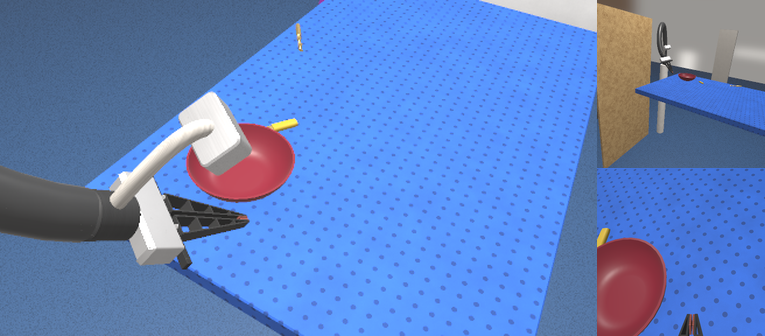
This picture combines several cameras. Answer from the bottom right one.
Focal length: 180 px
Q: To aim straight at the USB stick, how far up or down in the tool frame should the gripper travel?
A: up: 4.0cm
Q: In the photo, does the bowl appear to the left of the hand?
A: yes
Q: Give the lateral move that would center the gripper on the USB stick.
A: left: 16.0cm
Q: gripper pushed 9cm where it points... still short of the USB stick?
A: yes
